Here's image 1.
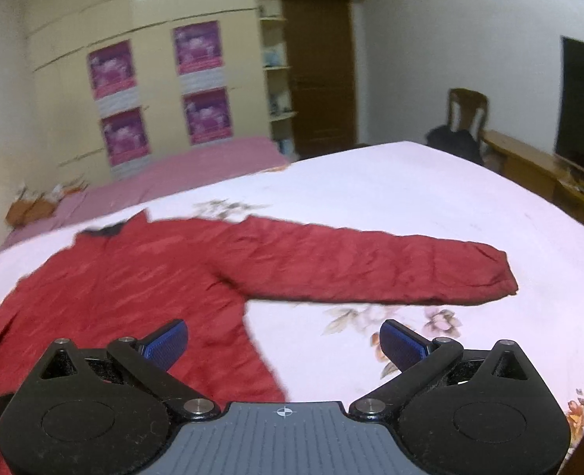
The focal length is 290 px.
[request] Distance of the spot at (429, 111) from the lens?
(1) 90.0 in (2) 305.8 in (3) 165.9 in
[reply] (1) 90.0 in
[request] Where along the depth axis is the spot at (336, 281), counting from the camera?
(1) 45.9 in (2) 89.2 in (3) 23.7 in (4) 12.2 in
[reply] (4) 12.2 in
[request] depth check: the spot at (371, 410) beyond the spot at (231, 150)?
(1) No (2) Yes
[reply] (1) No
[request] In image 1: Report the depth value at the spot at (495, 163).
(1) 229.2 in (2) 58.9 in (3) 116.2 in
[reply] (2) 58.9 in
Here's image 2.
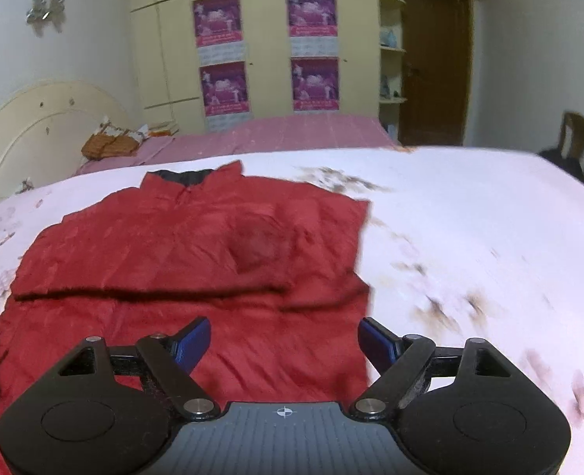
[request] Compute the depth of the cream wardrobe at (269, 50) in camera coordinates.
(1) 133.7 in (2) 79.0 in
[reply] (2) 79.0 in
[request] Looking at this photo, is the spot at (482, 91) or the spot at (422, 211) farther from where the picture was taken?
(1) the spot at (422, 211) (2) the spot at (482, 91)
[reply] (2) the spot at (482, 91)
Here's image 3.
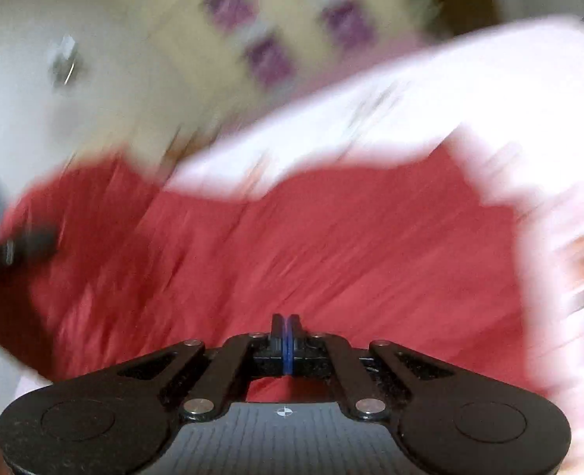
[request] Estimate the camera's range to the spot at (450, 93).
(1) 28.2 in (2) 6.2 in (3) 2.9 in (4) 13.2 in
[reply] (4) 13.2 in
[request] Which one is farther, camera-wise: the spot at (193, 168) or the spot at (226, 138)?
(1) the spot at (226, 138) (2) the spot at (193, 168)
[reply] (1) the spot at (226, 138)
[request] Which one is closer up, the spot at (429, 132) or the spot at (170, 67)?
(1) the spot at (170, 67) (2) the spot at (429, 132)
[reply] (2) the spot at (429, 132)
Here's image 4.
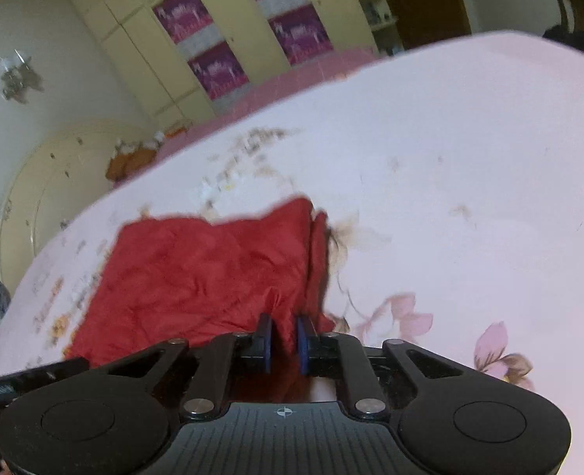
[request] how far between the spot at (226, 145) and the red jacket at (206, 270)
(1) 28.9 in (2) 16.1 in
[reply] (2) 16.1 in
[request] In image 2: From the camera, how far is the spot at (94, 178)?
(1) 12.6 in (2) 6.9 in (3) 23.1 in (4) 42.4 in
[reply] (3) 23.1 in
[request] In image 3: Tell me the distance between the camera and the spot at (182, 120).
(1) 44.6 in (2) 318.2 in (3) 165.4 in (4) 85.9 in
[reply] (4) 85.9 in
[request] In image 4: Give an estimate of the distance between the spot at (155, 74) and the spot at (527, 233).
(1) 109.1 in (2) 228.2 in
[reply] (1) 109.1 in
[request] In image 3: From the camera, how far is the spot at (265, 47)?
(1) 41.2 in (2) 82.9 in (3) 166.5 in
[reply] (2) 82.9 in
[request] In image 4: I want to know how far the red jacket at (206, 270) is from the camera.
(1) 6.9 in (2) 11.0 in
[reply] (1) 6.9 in
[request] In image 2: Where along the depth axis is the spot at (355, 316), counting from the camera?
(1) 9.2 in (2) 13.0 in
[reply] (1) 9.2 in
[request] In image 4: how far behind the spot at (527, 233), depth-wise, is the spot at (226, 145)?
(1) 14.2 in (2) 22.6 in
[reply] (1) 14.2 in
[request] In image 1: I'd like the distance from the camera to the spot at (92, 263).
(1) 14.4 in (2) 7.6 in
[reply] (1) 14.4 in
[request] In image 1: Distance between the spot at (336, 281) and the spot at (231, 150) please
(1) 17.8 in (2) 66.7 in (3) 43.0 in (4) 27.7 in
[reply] (2) 66.7 in
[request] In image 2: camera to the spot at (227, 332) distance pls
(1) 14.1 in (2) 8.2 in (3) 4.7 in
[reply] (2) 8.2 in
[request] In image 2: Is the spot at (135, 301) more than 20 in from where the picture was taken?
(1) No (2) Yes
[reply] (1) No
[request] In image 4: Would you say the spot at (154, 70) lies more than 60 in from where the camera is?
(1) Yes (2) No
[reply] (1) Yes
